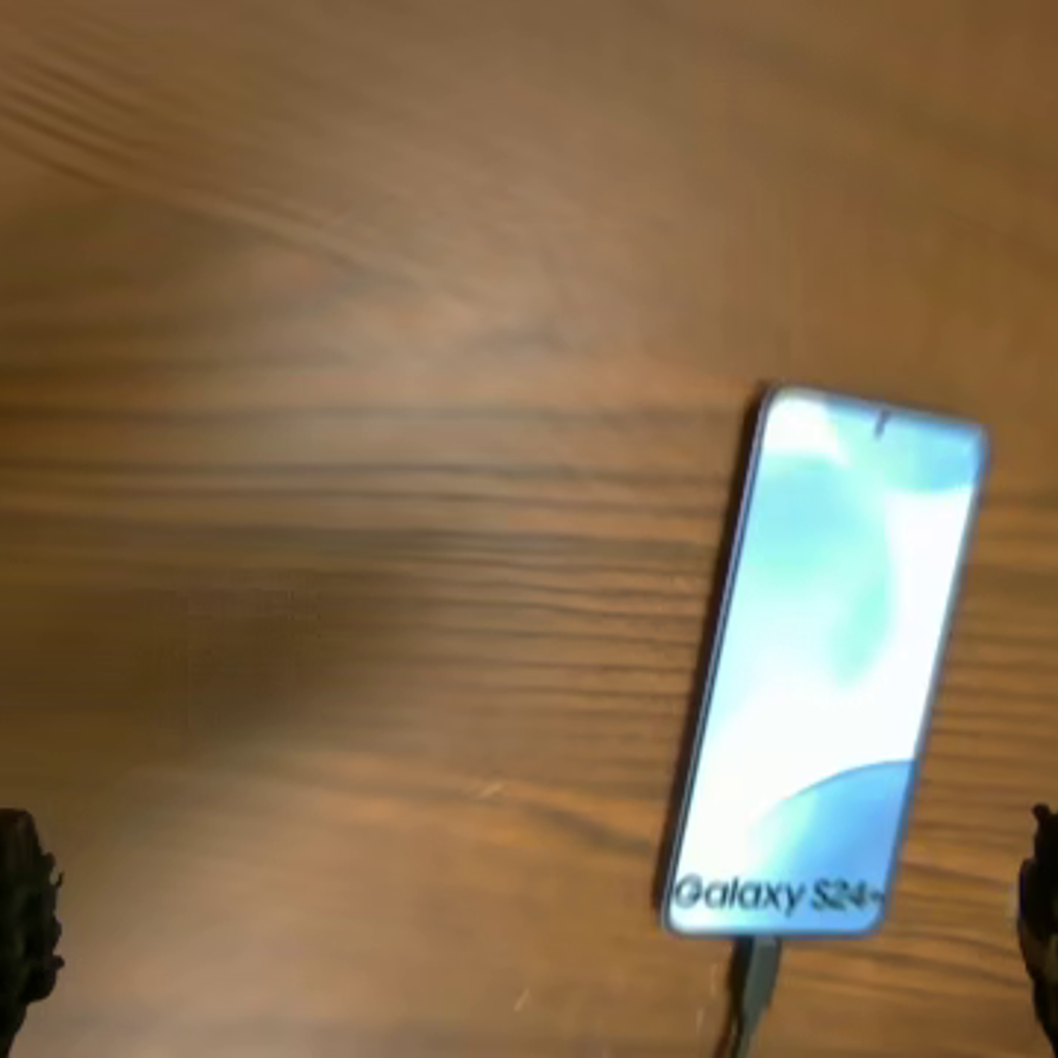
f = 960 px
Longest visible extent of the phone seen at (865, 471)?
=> 16 centimeters
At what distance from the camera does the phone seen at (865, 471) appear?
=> 27 centimeters
